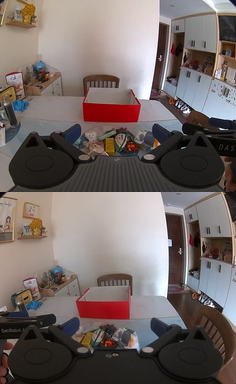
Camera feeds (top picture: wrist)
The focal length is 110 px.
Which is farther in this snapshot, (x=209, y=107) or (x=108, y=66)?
(x=209, y=107)

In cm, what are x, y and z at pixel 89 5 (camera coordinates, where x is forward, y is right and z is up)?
(98.7, -34.0, 117.4)

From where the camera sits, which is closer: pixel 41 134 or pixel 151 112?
pixel 41 134

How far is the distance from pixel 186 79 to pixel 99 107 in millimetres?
2493

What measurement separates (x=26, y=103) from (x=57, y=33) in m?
0.997

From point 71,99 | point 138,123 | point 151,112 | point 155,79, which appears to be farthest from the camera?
point 155,79

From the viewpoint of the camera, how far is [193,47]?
183.3 cm

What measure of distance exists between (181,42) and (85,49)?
291.6 cm

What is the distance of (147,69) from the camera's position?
4.842 ft

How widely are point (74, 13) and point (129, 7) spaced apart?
710 mm

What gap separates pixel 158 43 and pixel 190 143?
3.422 metres

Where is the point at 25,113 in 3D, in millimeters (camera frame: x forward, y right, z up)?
(521, -583, -92)

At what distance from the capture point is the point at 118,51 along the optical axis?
132.0cm

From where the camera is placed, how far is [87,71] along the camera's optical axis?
1.365 meters

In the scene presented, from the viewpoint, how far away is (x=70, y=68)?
130.8cm

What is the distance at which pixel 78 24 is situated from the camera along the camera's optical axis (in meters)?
1.083

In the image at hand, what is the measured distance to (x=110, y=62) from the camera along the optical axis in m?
1.366

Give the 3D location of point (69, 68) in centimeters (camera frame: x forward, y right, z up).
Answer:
(130.8, -60.9, 38.8)

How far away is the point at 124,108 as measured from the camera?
526 millimetres

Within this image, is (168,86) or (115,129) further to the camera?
(168,86)

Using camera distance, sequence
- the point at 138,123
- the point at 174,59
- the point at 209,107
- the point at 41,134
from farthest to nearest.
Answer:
the point at 174,59, the point at 209,107, the point at 138,123, the point at 41,134

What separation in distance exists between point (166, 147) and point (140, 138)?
377 millimetres

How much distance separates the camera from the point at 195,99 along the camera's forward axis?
1.957 meters
